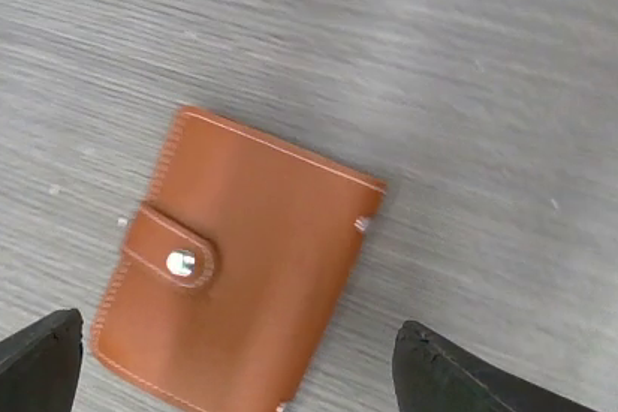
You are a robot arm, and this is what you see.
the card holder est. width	80 mm
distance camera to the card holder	207 mm
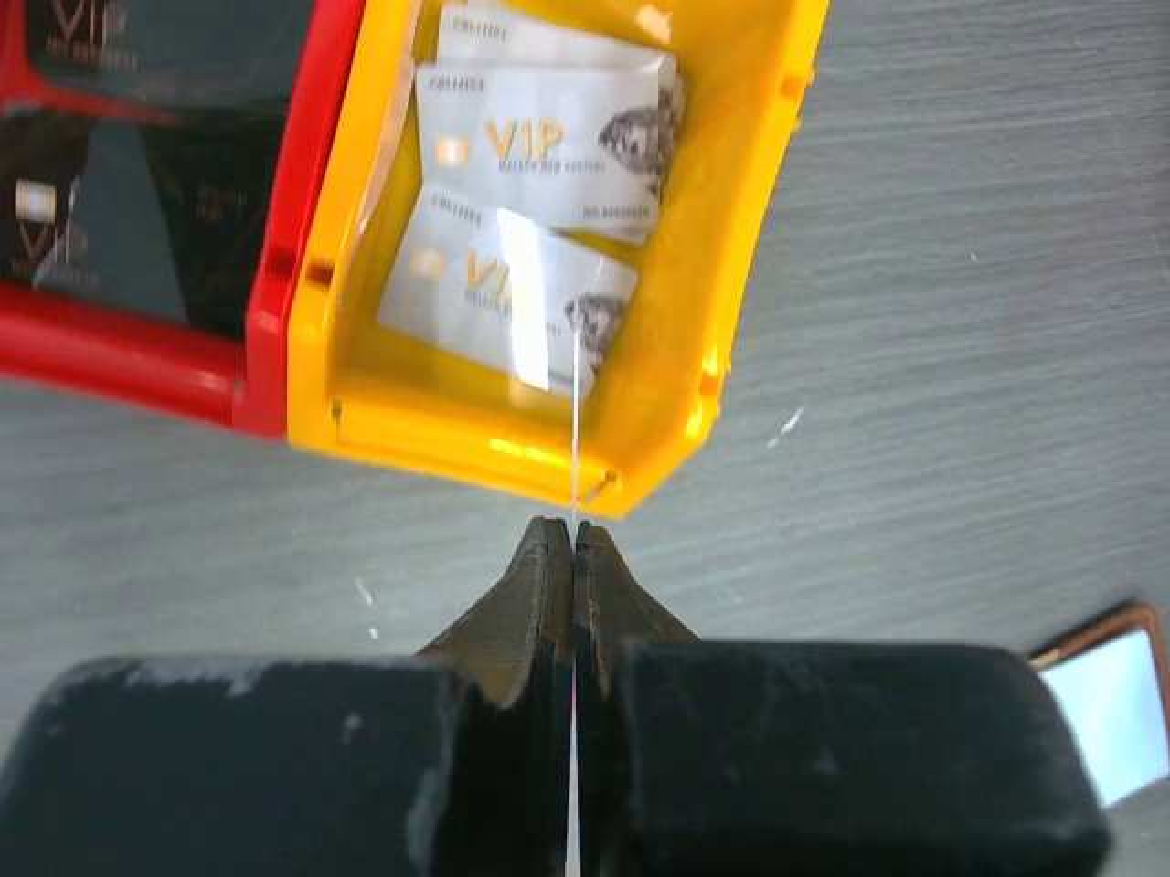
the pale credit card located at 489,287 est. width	54 mm
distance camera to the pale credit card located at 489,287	261 mm
